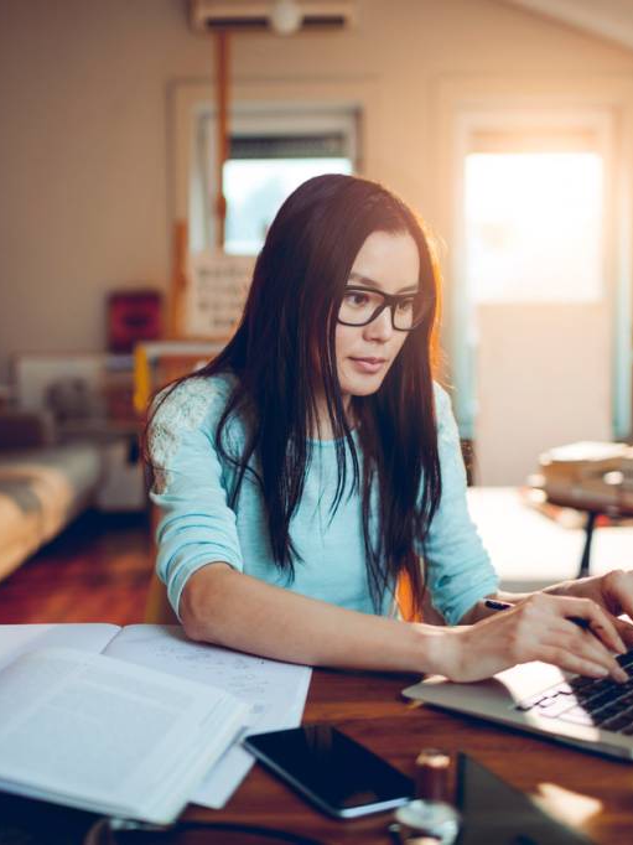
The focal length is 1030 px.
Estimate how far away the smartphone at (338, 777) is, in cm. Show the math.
Opposite edges: (243, 742), (414, 796)
Physical span across the line of sight ≈ 12.9 cm
Apparent span = √((414 − 243)² + (796 − 742)²) = 179 px
Depth = focal length × physical span ÷ apparent span = 1030 × 12.9 ÷ 179 = 74.2 cm
